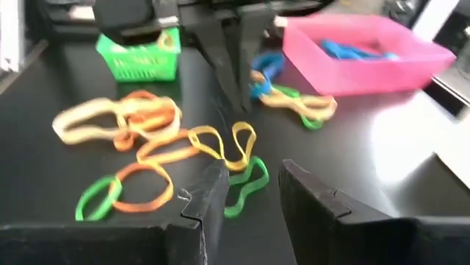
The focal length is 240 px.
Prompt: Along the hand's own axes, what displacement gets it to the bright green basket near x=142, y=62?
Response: 14.7 cm left, 2.5 cm up and 27.2 cm forward.

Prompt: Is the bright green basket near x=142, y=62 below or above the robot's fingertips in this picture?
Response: Above.

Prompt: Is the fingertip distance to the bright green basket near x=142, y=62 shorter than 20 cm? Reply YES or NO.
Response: NO.

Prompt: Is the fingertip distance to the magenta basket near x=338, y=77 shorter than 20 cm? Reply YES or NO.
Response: NO.

